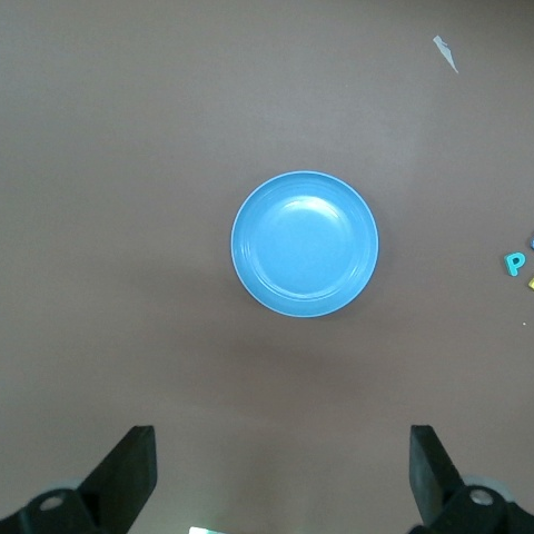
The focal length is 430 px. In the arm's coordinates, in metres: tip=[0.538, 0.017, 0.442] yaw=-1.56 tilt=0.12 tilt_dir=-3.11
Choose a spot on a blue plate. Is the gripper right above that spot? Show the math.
Blue plate: pixel (304, 234)
Where the gripper would land: (303, 252)
Error right in the image ≈ 0.001 m
Error up in the image ≈ 0.025 m
Image right, in the arm's axes = (cos(yaw), sin(yaw)) = (cos(-1.56), sin(-1.56)) = (0.011, -1.000)
Image up, in the arm's axes = (-sin(yaw), cos(yaw)) = (1.000, 0.011)
Move = error right × image right + error up × image up = 0.001 × (0.011, -1.000) + 0.025 × (1.000, 0.011) = (0.025, -0.001) m
New position = tip + move = (0.538, 0.017) + (0.025, -0.001) = (0.563, 0.016) m
Length of the move = √(0.025² + (-0.001)²) = 0.025 m
Lined up (within 0.02 m)? 0.025 ≥ 0.02, so no
